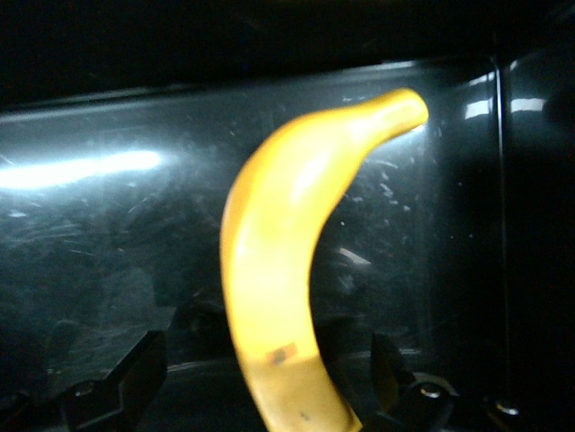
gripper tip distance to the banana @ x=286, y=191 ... 83 millimeters
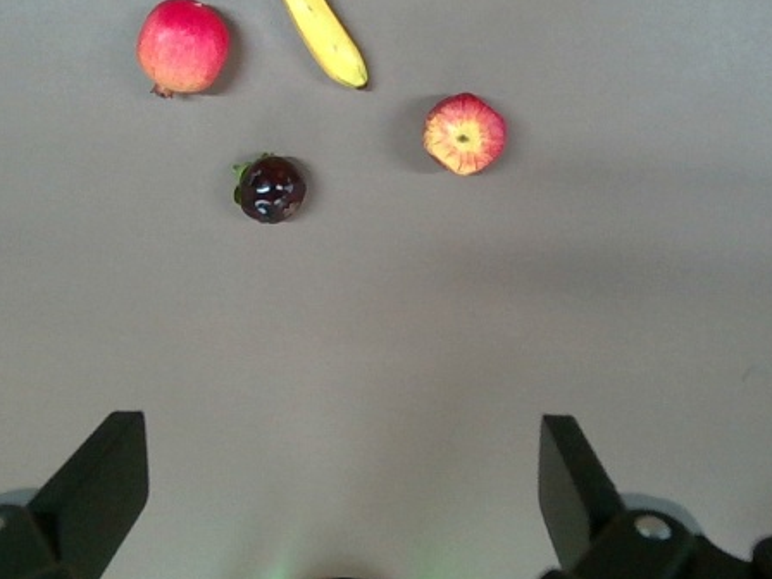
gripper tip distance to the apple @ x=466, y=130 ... 417 millimeters
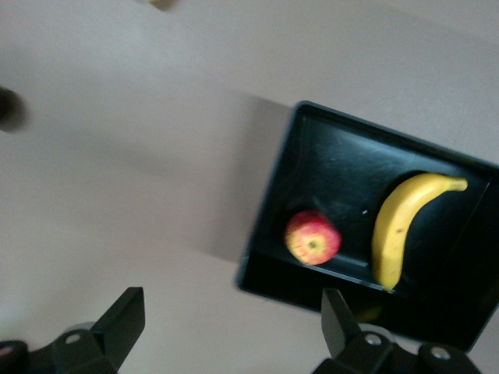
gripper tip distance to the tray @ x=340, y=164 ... 316 millimeters
